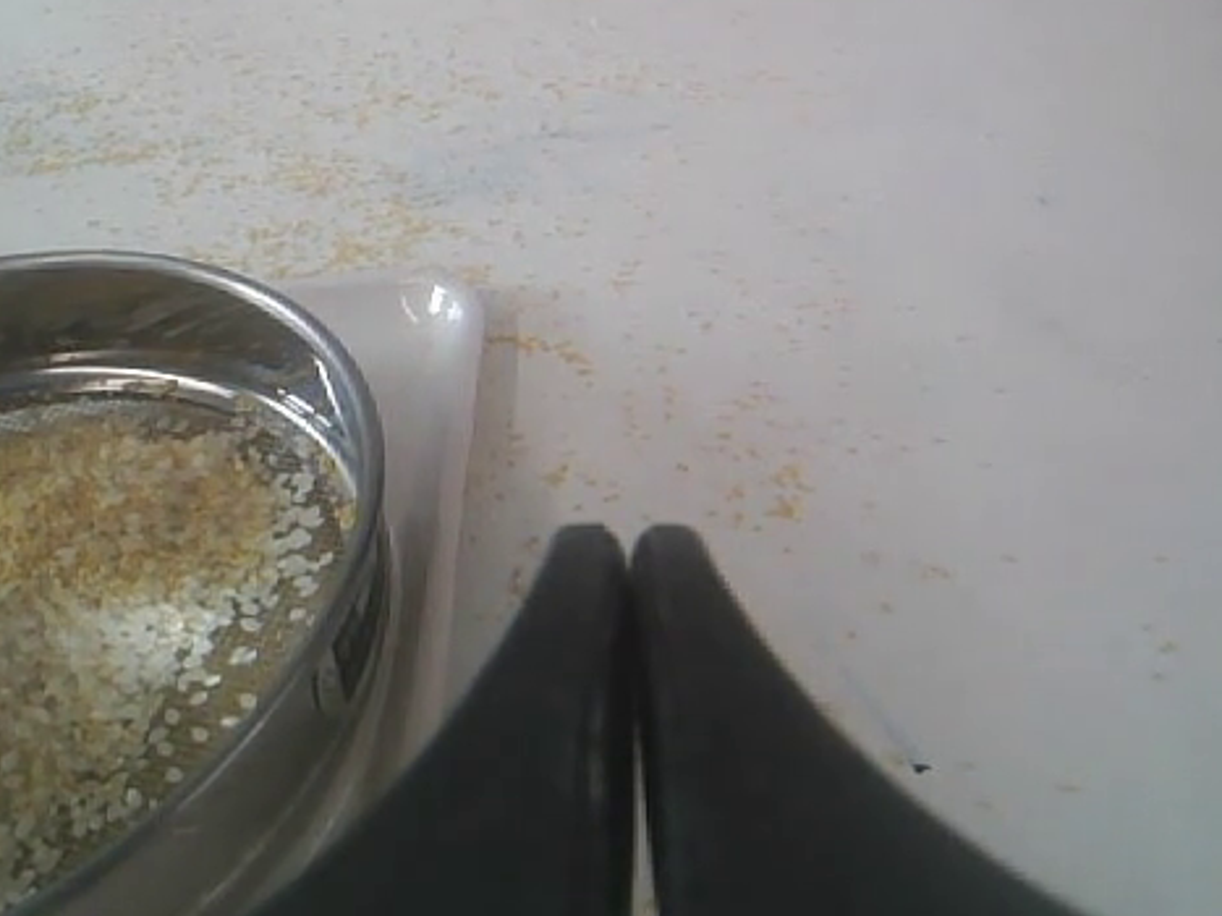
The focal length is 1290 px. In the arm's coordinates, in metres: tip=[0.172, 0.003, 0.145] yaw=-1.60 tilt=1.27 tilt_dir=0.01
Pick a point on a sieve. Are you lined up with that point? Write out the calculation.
Sieve: pixel (85, 577)
Going straight down, the gripper lands: below the picture
Gap right in the picture ≈ -0.145 m
Gap up in the picture ≈ 0.136 m
Picture right, in the arm's axes = (cos(yaw), sin(yaw)) = (cos(-1.60), sin(-1.60)) = (-0.029, -1.000)
Picture up, in the arm's axes = (-sin(yaw), cos(yaw)) = (1.000, -0.029)
Move = gap right × picture right + gap up × picture up = -0.145 × (-0.029, -1.000) + 0.136 × (1.000, -0.029) = (0.140, 0.141) m
New position = tip + move = (0.172, 0.003) + (0.140, 0.141) = (0.312, 0.144) m
Distance to move = √(0.140² + 0.141²) = 0.199 m
Lined up (within 0.02 m)? 0.199 ≥ 0.02, so no
